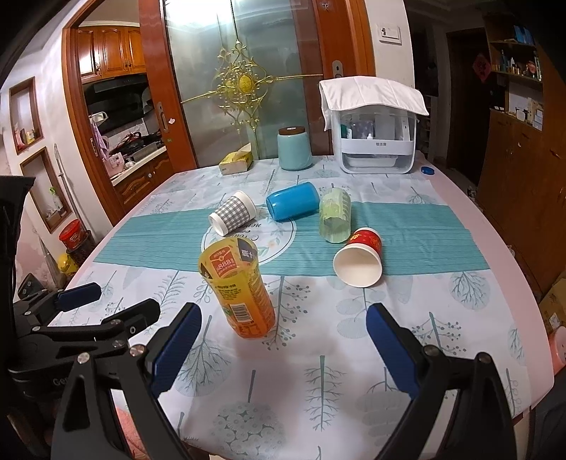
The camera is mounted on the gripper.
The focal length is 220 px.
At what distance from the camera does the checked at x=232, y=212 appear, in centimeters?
approximately 43.0 centimeters
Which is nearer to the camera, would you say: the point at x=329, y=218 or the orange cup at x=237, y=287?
the orange cup at x=237, y=287
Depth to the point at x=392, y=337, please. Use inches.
approximately 3.3 inches
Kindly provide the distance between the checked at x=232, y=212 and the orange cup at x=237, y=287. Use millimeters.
approximately 258 millimeters
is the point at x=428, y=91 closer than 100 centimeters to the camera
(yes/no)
no
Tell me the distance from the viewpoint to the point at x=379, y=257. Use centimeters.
approximately 27.4 centimeters
